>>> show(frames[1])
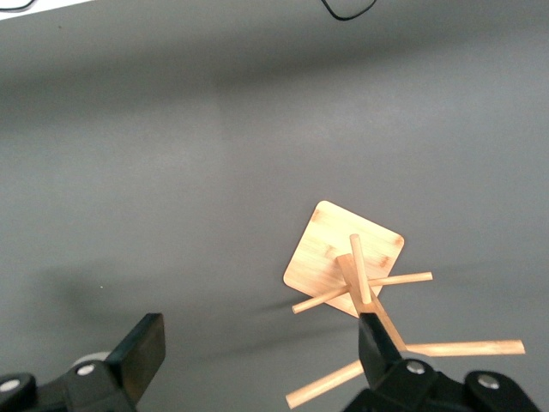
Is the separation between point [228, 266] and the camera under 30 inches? yes
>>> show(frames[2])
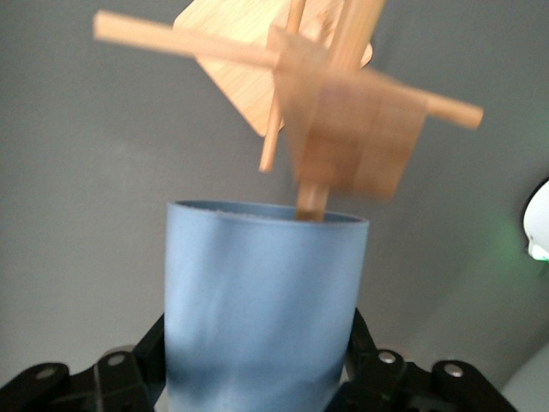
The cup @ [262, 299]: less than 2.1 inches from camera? no
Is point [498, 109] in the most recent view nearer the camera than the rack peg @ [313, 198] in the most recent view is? no
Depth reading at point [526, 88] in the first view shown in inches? About 21.1 inches from the camera.
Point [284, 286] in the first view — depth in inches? 23.2 inches.
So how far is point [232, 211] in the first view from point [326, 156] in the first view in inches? approx 7.4 inches
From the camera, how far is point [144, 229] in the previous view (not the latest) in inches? 23.5 inches from the camera.
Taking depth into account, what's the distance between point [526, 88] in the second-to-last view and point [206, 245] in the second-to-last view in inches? That's roughly 23.5 inches.
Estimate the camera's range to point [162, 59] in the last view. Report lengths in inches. The camera is 14.6 inches from point [162, 59] in the last view.
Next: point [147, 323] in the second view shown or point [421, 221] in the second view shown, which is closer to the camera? Point [421, 221] in the second view shown is closer to the camera.
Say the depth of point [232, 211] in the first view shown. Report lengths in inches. It's roughly 23.0 inches from the lens.
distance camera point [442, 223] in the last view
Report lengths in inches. 19.8 inches.
